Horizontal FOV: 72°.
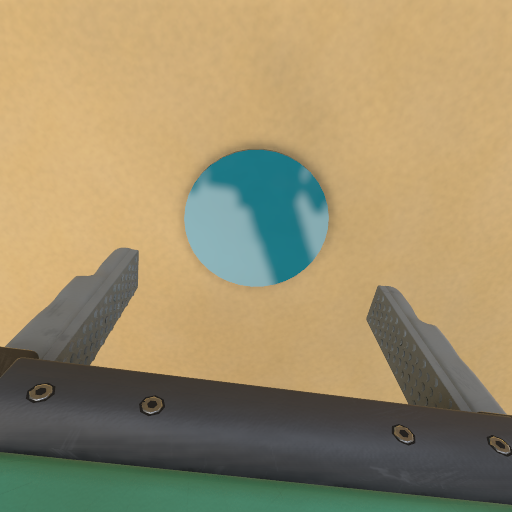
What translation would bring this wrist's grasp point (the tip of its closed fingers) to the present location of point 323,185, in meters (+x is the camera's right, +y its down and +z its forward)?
(0.045, -0.062, 0.072)

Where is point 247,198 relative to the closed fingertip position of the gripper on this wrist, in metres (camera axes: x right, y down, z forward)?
(-0.007, -0.053, 0.070)

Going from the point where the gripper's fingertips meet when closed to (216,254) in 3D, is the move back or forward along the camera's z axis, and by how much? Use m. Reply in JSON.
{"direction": "forward", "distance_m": 0.088}

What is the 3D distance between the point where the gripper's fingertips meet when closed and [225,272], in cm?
9.7

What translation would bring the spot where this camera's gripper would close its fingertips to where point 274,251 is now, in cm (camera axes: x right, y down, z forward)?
(1.2, -1.7, 8.7)

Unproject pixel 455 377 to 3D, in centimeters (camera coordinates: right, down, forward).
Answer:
(6.2, 3.8, 10.9)

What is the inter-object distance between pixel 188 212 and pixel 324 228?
0.095 m

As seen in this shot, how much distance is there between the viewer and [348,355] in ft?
0.979

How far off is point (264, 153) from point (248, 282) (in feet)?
0.310

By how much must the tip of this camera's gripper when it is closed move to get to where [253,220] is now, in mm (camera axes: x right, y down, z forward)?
(-3, -39, 77)

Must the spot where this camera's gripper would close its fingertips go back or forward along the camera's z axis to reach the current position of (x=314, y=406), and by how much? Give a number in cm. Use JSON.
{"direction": "back", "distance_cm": 9.1}

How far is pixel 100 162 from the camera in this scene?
22.9 cm

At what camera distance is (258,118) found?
8.59 inches

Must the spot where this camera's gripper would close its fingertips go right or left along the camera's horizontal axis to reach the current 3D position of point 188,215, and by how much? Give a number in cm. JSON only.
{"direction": "left", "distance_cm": 4.7}

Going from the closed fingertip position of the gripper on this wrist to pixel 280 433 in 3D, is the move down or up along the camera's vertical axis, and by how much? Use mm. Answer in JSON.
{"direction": "down", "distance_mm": 20}

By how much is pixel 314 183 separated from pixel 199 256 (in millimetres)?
96

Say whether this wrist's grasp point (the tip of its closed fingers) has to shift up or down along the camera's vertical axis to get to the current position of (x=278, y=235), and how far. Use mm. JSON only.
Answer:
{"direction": "up", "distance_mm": 29}

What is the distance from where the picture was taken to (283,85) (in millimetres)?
210

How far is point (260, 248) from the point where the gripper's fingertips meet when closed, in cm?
8.8

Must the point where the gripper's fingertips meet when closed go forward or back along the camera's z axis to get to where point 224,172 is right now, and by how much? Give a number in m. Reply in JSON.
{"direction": "forward", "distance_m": 0.063}
